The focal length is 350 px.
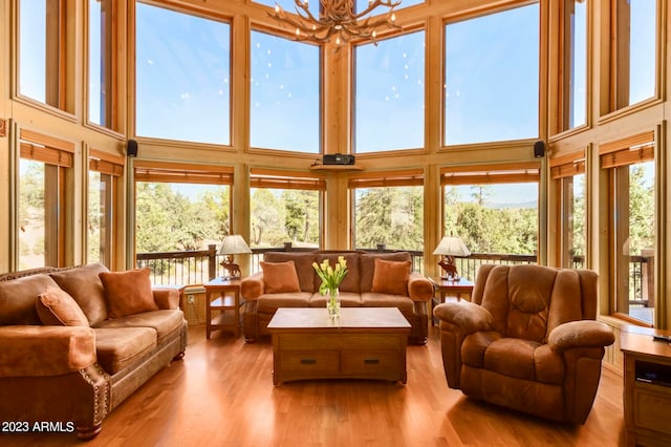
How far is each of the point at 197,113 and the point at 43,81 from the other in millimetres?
1765

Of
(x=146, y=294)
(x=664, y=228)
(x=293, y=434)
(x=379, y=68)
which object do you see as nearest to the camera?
(x=293, y=434)

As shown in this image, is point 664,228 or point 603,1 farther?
point 603,1

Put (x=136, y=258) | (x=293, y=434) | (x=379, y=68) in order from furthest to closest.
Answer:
(x=379, y=68), (x=136, y=258), (x=293, y=434)

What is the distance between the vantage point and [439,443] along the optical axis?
216cm

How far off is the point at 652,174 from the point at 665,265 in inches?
31.4

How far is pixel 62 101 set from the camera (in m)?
3.67

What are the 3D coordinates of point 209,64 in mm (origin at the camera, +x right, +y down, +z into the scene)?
(-1788, -2249, 5016)

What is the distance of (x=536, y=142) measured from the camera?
4.48 meters

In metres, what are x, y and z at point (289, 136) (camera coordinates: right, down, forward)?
(-0.71, -1.34, 5.49)

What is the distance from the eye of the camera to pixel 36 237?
3.38 metres

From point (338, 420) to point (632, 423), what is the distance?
1.79m

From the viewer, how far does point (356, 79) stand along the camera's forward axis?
564 cm

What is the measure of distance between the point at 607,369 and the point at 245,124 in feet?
16.6

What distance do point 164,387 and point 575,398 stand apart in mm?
3013

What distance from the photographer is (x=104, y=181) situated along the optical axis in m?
4.35

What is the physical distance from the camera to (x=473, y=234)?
4.96 metres

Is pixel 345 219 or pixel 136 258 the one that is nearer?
pixel 136 258

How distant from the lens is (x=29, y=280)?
2.61m

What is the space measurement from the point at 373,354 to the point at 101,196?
3.73 m

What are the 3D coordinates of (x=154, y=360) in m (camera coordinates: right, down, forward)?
(-1.52, 1.15, 2.97)

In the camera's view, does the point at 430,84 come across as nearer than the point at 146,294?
No

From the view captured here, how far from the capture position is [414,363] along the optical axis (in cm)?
343
